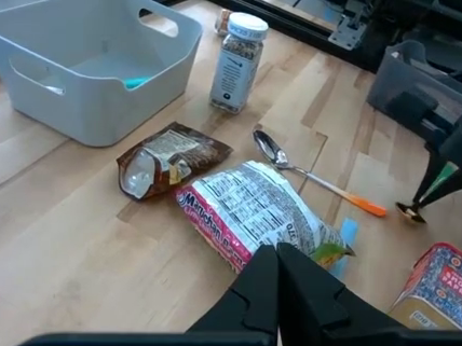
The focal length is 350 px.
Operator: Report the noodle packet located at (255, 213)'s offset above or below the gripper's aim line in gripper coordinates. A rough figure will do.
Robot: down: 5 cm
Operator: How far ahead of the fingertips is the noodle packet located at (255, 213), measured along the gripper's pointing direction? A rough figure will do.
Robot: 15 cm
